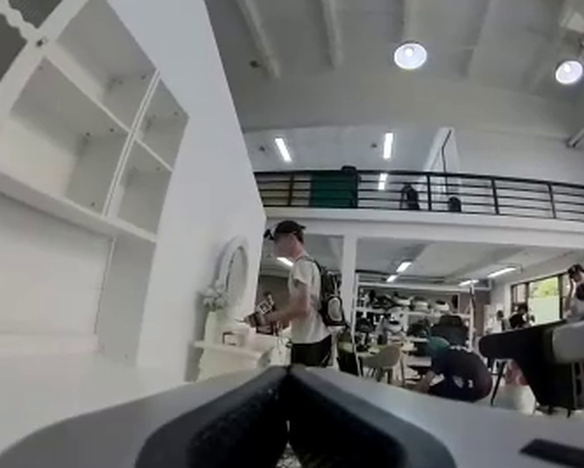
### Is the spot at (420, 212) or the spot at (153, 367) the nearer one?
the spot at (153, 367)

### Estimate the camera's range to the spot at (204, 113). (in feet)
5.6 ft

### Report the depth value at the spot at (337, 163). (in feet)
20.8 ft

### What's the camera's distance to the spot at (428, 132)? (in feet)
18.2 ft

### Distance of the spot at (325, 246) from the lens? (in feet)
17.3 ft

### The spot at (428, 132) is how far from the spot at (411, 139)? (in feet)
1.4 ft

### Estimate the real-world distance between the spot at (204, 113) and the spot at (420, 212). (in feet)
12.7 ft

